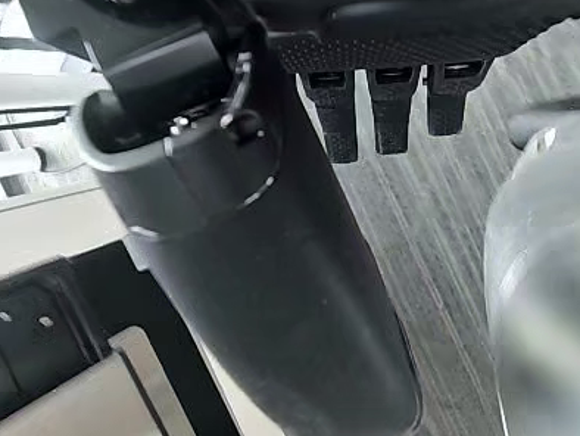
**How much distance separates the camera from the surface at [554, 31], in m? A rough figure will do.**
0.52m

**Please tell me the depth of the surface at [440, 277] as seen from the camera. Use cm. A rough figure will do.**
71cm

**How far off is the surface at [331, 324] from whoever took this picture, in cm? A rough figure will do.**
8cm

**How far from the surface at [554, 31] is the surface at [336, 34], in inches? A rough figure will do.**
24in

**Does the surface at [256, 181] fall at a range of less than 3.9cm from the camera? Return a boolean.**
false

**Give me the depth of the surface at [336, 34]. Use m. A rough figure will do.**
0.06m

